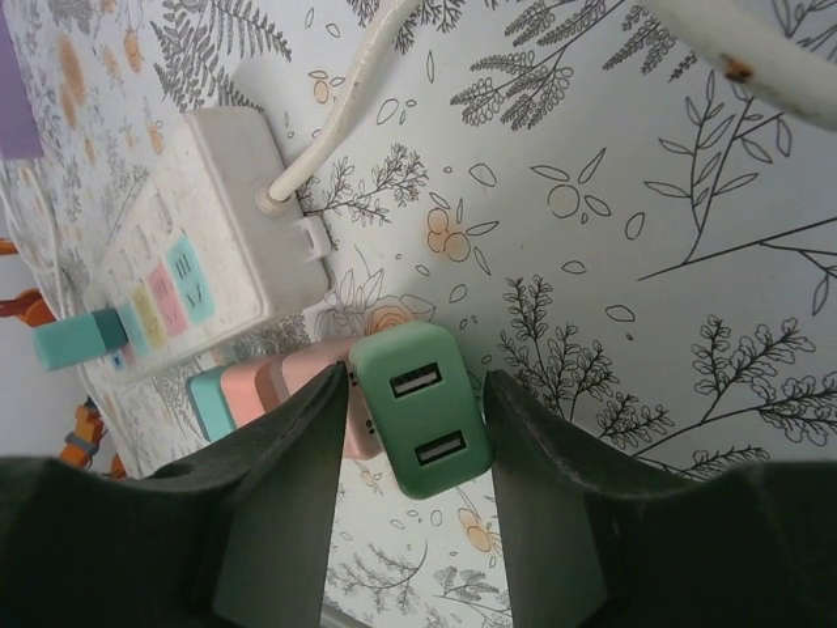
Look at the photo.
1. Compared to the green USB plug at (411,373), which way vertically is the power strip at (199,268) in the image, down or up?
Up
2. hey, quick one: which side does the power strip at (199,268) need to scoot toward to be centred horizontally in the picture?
Right
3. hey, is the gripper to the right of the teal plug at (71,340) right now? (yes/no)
Yes
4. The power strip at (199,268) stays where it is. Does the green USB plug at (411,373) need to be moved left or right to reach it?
Left
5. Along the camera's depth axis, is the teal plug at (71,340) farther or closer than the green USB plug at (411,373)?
Farther
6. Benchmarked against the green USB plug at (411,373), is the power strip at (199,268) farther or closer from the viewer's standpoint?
Farther
